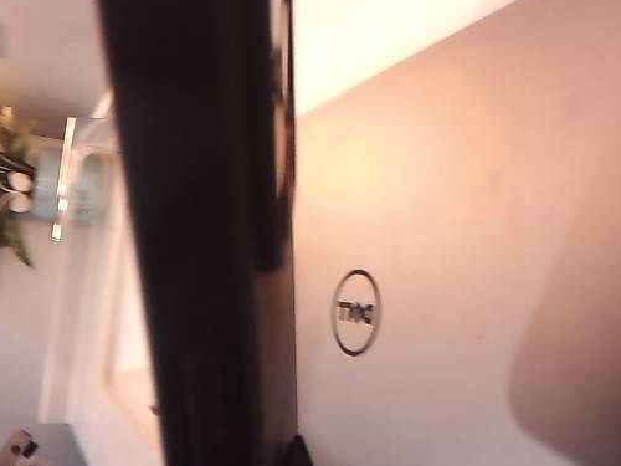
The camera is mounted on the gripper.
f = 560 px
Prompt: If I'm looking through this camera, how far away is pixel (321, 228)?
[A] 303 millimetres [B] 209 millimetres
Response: A

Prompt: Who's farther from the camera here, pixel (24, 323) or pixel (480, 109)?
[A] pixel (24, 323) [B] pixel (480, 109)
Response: A

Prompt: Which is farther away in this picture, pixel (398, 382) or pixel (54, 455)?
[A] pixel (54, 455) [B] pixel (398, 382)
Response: A

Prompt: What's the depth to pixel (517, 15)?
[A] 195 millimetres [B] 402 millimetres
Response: A

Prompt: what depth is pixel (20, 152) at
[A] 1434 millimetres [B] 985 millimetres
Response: B

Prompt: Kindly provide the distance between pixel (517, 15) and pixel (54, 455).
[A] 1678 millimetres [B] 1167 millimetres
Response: B

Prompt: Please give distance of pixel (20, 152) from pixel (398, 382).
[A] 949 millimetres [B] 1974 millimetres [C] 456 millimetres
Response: A

